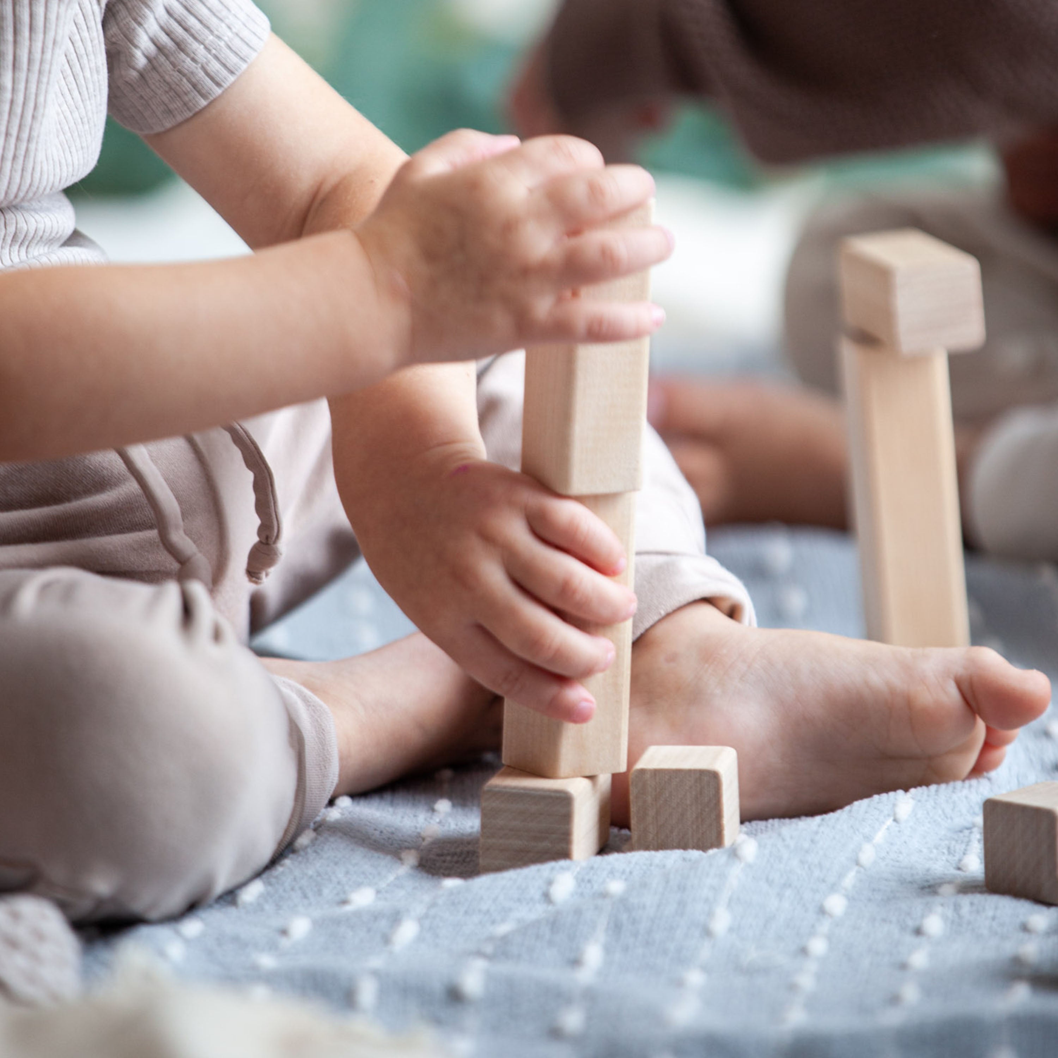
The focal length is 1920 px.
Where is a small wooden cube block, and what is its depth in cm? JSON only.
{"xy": [912, 292], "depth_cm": 67.7}
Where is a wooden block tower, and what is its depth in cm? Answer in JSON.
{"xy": [602, 480], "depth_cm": 51.9}
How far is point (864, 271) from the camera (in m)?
0.702
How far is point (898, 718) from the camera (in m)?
0.566
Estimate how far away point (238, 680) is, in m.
0.504
